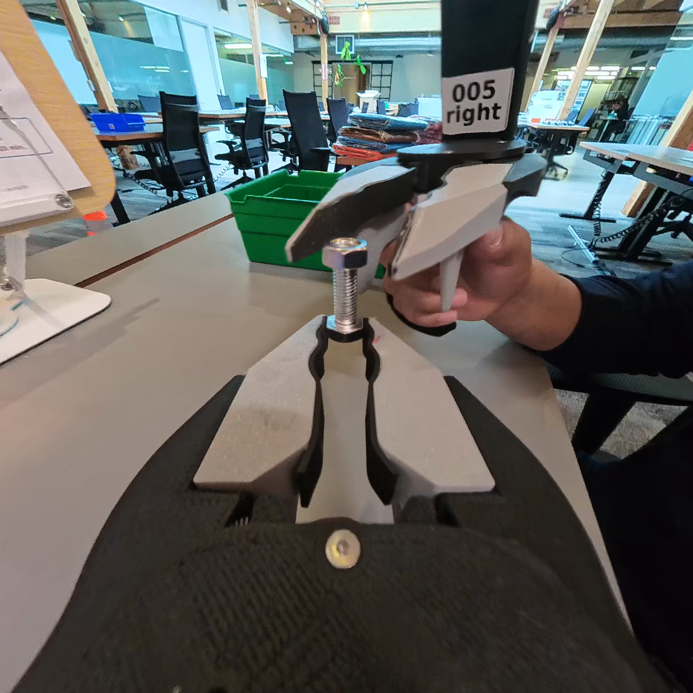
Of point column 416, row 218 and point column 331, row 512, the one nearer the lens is point column 416, row 218.
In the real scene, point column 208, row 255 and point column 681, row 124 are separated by 464 cm, point to point.
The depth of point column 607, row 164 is 251 cm.
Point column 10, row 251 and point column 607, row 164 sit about 372 cm from each other.
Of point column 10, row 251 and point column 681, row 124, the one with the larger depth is point column 681, row 124.
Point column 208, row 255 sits 49 cm from the camera.
